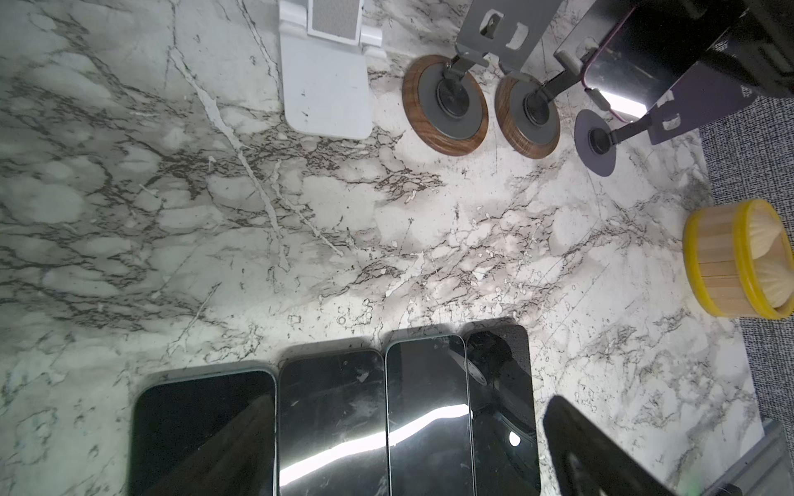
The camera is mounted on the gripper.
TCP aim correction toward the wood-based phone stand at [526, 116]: Right by 0.13 m, up by 0.08 m.
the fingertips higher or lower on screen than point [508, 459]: Higher.
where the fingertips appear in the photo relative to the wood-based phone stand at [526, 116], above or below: Below.
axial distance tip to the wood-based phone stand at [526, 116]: 0.27 m.
